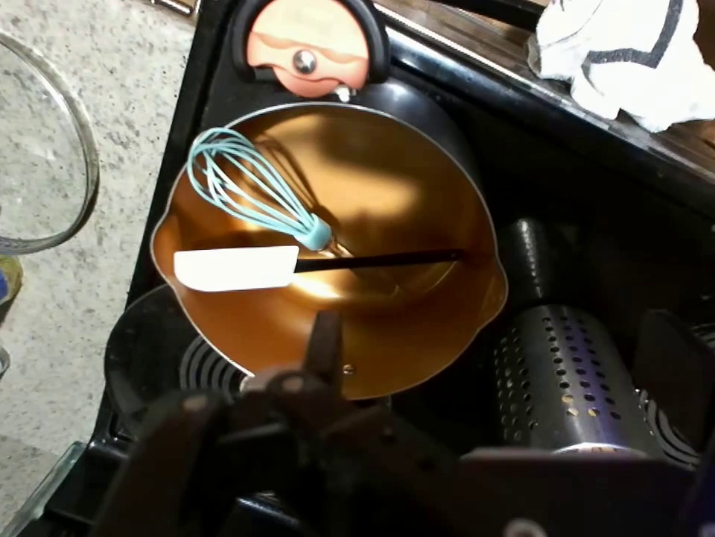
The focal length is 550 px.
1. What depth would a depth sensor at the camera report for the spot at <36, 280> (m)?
0.642 m.
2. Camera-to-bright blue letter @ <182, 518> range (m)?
Not visible.
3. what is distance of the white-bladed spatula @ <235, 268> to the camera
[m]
0.396 m.
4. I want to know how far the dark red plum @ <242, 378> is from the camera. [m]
Not in view.
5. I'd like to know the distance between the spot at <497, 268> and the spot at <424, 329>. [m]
0.121 m.
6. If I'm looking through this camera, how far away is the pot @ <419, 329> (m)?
0.466 m.
